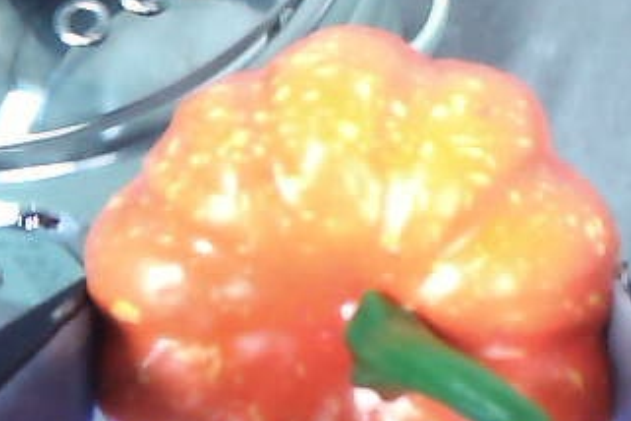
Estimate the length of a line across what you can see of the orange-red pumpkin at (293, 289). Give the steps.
Physical span ≈ 6.5 cm
Edges: (89, 291), (612, 286)
Span in the image = √((612 − 89)² + (291 − 286)²) = 523 px
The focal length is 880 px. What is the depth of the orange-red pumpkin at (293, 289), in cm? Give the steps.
Distance from the camera = focal length × physical span / span in the image = 880 × 6.5 / 523 = 10.9 cm
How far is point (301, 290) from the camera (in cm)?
10.7
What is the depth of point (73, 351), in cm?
10.4
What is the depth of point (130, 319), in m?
0.108
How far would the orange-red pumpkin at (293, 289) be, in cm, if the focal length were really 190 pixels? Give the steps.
Distance from the camera = focal length × physical span / span in the image = 190 × 6.5 / 523 = 2.4 cm
